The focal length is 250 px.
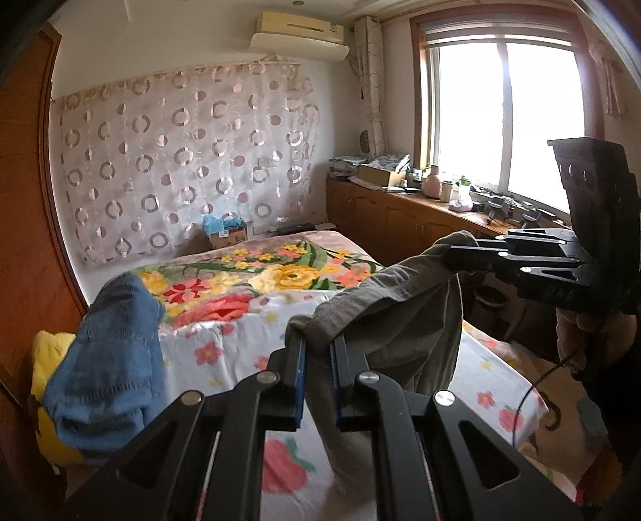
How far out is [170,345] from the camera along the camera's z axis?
0.378 metres

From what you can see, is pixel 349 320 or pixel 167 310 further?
pixel 167 310

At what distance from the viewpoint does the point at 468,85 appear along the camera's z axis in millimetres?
1215

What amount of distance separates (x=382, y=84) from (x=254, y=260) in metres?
1.874

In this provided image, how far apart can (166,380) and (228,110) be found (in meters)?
1.919

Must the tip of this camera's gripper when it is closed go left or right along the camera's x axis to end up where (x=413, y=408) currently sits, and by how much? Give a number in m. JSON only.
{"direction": "right", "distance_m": 0.031}

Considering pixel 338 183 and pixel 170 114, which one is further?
pixel 338 183

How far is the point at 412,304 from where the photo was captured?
153mm

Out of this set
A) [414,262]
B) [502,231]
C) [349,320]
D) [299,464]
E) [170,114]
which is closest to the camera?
[349,320]

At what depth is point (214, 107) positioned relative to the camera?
4.852ft

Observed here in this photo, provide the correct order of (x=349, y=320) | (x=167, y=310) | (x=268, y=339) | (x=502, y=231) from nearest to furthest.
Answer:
(x=349, y=320) → (x=268, y=339) → (x=167, y=310) → (x=502, y=231)

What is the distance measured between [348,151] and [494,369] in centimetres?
232.9

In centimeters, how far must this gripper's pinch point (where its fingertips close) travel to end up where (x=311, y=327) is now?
1.7

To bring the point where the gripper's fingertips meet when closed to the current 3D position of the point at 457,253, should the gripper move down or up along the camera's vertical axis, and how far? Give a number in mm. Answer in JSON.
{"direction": "up", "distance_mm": 45}

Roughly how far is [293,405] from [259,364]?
0.325 metres

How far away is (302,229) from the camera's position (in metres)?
2.195

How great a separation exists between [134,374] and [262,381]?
0.276 m

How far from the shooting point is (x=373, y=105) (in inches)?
69.72

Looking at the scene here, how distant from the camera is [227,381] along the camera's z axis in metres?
0.328

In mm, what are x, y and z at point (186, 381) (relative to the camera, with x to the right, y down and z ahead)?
(-208, 180, 316)

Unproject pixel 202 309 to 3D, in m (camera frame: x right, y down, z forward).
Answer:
(-0.458, 0.169, 0.890)

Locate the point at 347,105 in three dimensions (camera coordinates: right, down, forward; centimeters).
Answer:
(27.9, -155.8, 201.3)

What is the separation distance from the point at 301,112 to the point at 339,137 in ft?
1.533

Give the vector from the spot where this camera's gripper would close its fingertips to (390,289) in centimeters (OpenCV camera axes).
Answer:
(4.5, -2.0, 1.7)

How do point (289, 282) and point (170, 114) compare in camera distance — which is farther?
point (170, 114)

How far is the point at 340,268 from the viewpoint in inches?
47.17

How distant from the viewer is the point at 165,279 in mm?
1075
